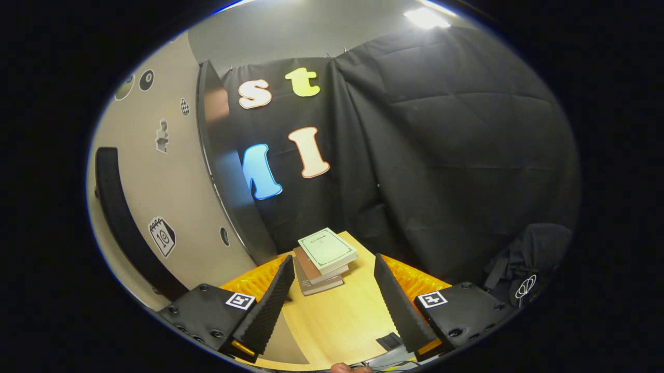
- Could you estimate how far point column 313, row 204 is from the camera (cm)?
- I'd estimate 90.0 cm.
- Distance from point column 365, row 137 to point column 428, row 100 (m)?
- About 0.407 m.
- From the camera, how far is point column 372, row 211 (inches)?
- Around 37.3 in.
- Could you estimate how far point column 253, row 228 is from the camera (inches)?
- 17.2 in.
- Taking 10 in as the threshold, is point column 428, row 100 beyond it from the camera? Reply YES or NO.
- YES.
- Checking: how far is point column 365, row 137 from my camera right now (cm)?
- Around 84.1 cm.
